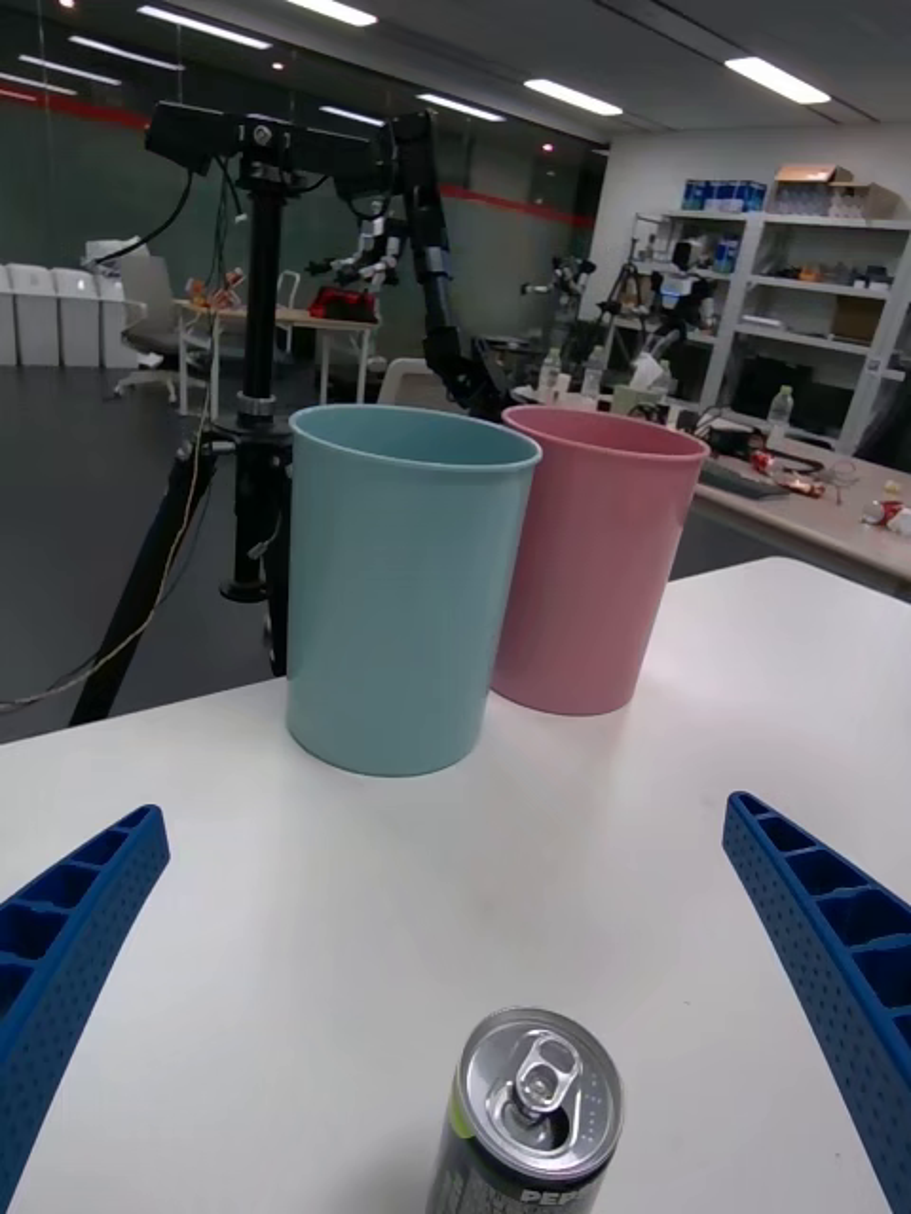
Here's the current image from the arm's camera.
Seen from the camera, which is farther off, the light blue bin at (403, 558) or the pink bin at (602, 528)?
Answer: pink bin
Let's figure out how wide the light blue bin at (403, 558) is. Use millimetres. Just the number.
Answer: 142
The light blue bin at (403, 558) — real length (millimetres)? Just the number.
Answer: 267
